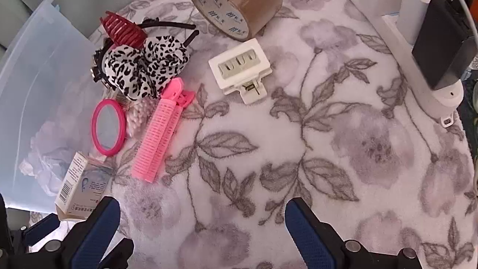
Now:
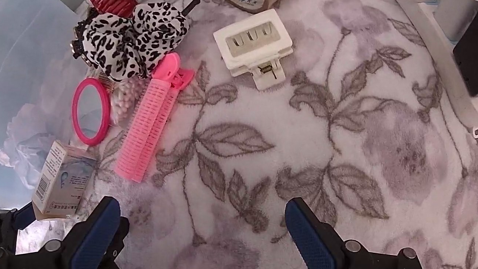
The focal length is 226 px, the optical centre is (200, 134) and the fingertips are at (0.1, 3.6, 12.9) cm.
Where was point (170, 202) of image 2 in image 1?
[176, 197]
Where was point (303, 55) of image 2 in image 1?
[282, 73]
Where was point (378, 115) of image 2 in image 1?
[345, 116]
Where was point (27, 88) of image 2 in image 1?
[46, 108]
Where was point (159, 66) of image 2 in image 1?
[166, 89]
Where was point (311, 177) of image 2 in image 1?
[289, 169]
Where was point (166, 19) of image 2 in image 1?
[171, 50]
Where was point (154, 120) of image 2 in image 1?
[163, 132]
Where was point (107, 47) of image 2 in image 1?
[125, 73]
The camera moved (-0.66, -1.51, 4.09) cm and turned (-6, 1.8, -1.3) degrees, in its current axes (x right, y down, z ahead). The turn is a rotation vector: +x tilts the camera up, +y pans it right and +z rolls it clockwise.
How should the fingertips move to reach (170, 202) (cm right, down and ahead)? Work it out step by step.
Same point in image 1: (176, 197)
Lens distortion: small
Without the rotation = (176, 197) rotated by (6, -1.8, 1.3) degrees = (168, 172)
Shift in y = 172 - 202 = -30 px
Pixels from centre = 172 - 134 = 38 px
Depth = (focal length · move down - pixels from centre · move ahead) / shift = (226 · (-1.51) - 38 · 4.09) / (-30) = (-341.26 - 155.42) / (-30) = -496.68 / (-30) = 16.6 cm
Right of the camera ≈ -2.3 cm
Down from the camera ≈ 5.2 cm
From the fingertips = (right, down, depth) - fingertips = (-2.3, 5.2, 16.6) - (0.1, 3.6, 12.9) = (-2.4, 1.6, 3.7) cm
Between the fingers? no
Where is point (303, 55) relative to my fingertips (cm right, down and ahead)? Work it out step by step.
Same point in image 1: (282, 73)
Lens distortion: too large to triangulate
Depth by eye ≈ 14.8 cm
Right of the camera ≈ 7.7 cm
Down from the camera ≈ -5.9 cm
From the fingertips = (right, down, depth) - fingertips = (7.7, -5.9, 14.8) - (0.1, 3.6, 12.9) = (7.6, -9.5, 1.9) cm
Between the fingers? no
